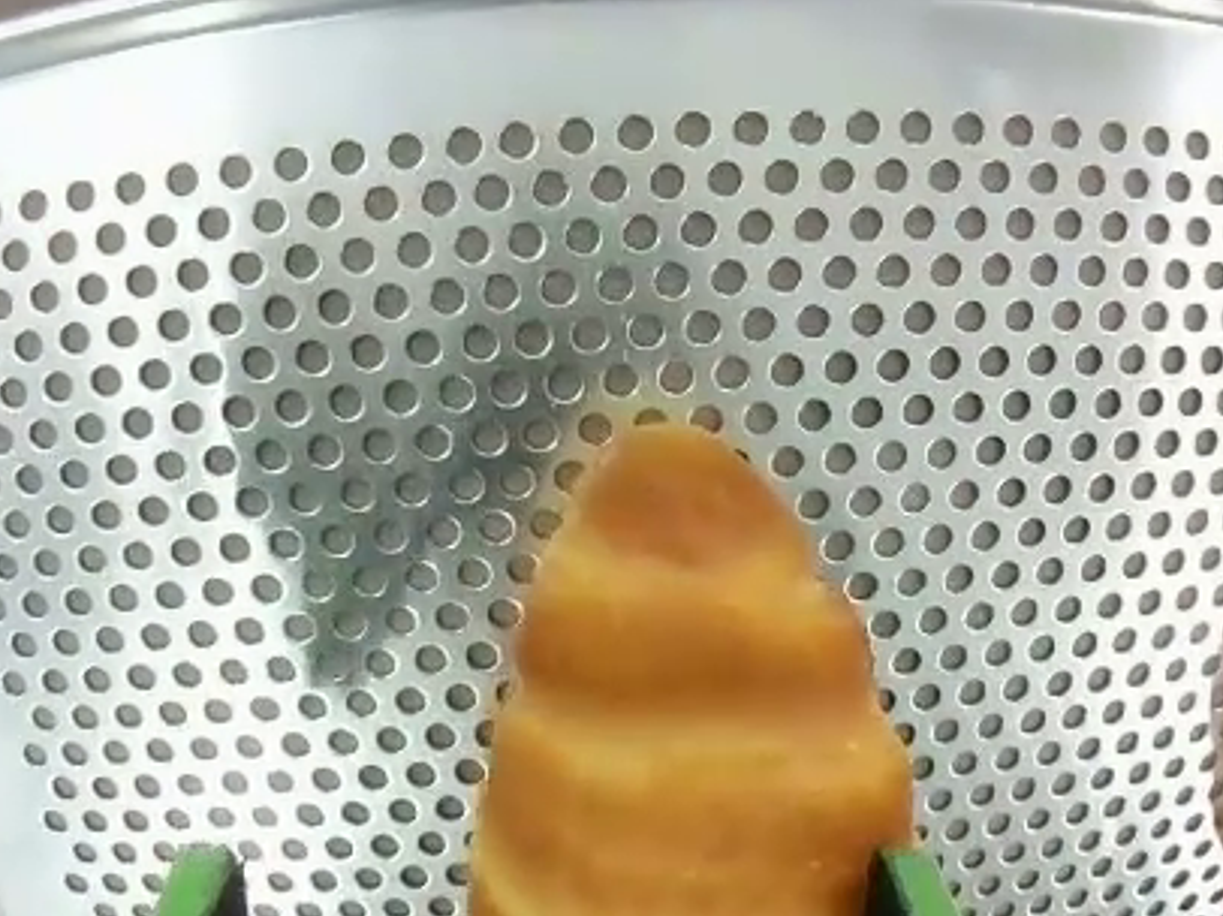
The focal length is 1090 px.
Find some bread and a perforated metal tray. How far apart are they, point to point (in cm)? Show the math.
Bread: at (694, 790), depth ≈ 13.2 cm
Perforated metal tray: at (206, 317), depth ≈ 15.2 cm
Difference in the image plane ≈ 9.3 cm
Depth difference = 15.2 - 13.2 = 2.0 cm
Total distance = √(difference in the image plane² + depth difference²) = √(9.3² + 2.0²) = 9.5 cm
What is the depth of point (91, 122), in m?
0.140
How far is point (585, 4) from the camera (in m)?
0.136
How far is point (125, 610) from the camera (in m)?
0.168
